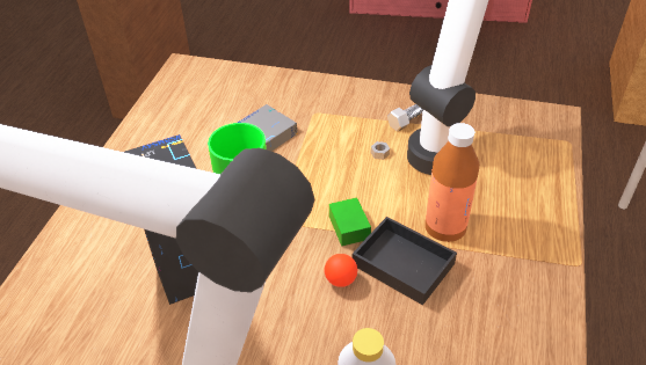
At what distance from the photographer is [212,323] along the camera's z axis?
40.5 centimetres

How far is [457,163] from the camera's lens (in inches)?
32.02

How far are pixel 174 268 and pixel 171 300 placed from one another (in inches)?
2.37

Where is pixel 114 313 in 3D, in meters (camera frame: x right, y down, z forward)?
(-0.266, 0.167, 0.829)

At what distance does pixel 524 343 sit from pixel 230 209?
0.579 metres

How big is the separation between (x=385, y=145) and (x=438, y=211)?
0.192 metres

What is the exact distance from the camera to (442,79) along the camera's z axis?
89.9 cm

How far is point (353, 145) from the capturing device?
1.050 m

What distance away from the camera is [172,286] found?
816 mm

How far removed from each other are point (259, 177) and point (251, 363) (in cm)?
49.4

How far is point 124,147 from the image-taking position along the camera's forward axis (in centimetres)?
105.7

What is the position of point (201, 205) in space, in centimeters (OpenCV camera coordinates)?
(-6.1, 1.2, 32.7)

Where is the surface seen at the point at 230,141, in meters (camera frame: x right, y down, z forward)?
(-0.132, -0.058, 0.936)

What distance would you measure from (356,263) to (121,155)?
0.531 metres

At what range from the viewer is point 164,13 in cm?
246.3

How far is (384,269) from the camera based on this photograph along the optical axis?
0.842 m

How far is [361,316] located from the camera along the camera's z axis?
0.821 metres
